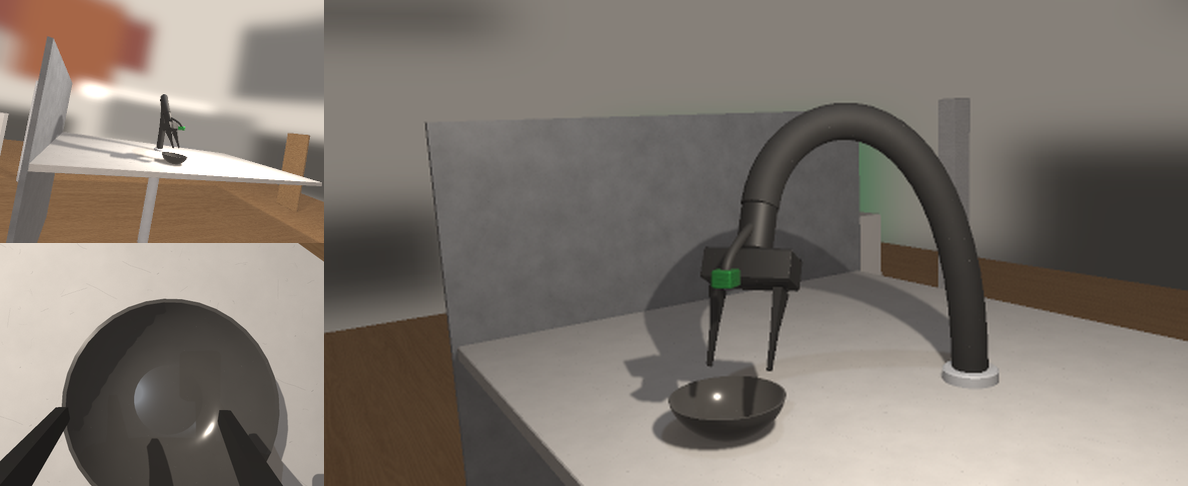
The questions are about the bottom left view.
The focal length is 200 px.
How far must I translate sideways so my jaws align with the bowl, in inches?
Right by 0.6 in
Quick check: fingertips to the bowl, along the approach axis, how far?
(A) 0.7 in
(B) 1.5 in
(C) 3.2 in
(C)
